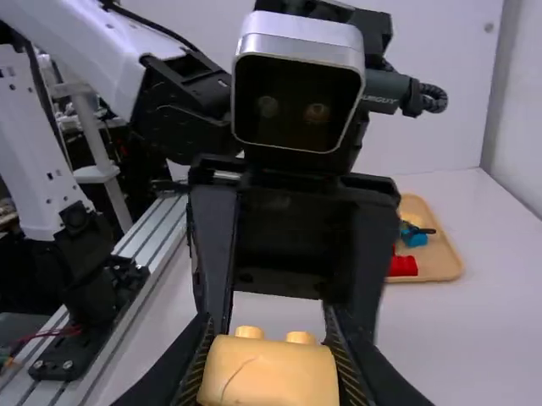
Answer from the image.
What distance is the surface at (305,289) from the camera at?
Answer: 17.8cm
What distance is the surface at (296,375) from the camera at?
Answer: 7.6cm
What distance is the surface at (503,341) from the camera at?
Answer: 39.2cm
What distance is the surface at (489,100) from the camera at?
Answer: 73.6cm
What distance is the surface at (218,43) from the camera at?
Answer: 71.1cm
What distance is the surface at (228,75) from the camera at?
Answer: 27.2cm
